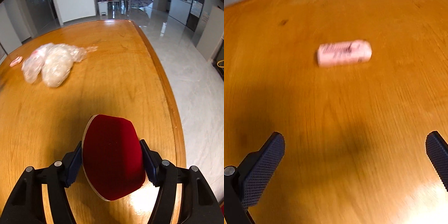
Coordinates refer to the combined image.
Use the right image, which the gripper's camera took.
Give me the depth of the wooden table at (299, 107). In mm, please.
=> 185 mm or so.
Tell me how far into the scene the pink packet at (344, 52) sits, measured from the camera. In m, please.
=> It's roughly 0.206 m from the lens.
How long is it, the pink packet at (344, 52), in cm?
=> I make the pink packet at (344, 52) about 6.8 cm.
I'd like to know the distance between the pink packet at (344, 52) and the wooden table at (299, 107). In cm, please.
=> ~8.3 cm
